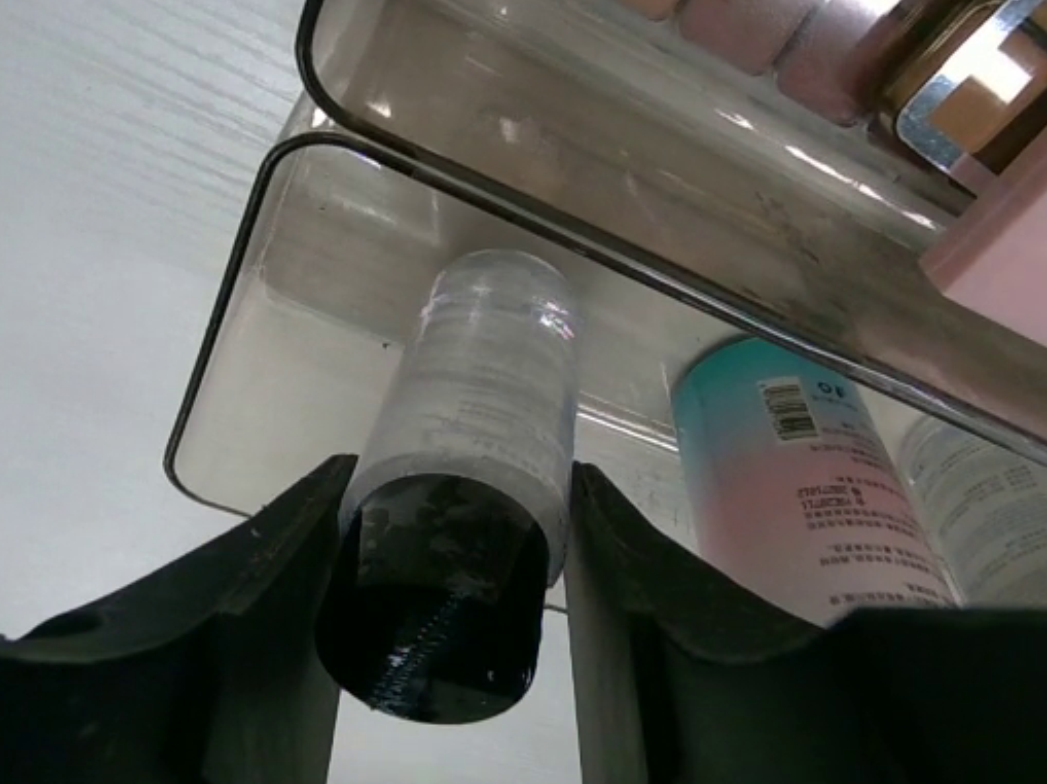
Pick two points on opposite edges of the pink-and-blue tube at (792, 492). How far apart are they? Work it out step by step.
Physical size ≈ 4.2 cm
Edges: (698, 536), (885, 450)
Apparent size = √((885 − 698)² + (536 − 450)²) = 206 px
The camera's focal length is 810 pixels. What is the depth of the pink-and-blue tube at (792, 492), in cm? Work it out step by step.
Depth = focal length × physical size / apparent size = 810 × 4.2 / 206 = 16.5 cm
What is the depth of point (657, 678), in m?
0.061
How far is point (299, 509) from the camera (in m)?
0.114
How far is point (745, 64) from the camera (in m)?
0.142
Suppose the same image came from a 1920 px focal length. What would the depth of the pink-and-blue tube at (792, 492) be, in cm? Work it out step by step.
Depth = focal length × physical size / apparent size = 1920 × 4.2 / 206 = 39.1 cm
